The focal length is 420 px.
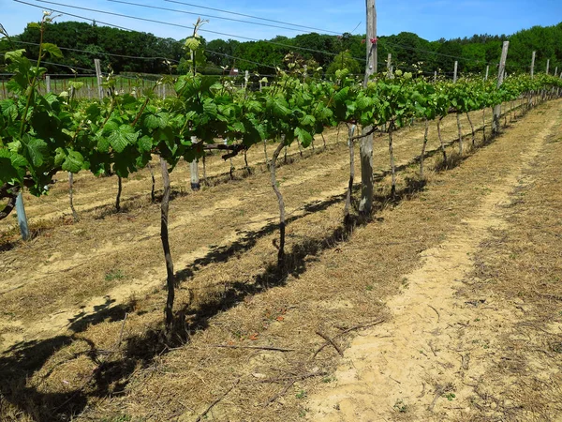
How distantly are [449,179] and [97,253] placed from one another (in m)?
8.60

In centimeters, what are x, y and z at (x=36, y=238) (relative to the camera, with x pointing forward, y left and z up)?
(799, 470, -53)

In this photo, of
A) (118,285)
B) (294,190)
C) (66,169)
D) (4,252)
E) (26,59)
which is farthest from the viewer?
(294,190)

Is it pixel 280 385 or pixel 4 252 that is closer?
pixel 280 385

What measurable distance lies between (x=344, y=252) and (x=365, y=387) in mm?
3061

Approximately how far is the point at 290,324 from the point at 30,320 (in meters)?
3.34

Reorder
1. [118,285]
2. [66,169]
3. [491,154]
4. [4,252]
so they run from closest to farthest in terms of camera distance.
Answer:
[66,169] < [118,285] < [4,252] < [491,154]

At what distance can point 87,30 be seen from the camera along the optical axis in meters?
40.6

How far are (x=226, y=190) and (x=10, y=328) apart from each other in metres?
6.68

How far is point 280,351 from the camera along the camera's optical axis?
4.15 metres

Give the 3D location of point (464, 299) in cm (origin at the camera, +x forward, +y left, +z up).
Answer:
(497, -219, -106)

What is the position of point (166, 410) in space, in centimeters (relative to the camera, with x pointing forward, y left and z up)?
(342, 94, -164)

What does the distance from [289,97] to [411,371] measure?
11.1 feet

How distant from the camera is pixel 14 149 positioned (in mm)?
2377

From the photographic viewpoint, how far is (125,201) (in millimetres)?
10469

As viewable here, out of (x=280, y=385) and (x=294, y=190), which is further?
(x=294, y=190)

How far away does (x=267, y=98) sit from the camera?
472 centimetres

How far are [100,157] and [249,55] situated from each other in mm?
46166

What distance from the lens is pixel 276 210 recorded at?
930 centimetres

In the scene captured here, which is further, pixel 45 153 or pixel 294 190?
pixel 294 190

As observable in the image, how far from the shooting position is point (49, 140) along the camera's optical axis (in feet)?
8.92

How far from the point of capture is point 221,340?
4.35 m

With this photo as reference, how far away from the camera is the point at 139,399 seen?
140 inches
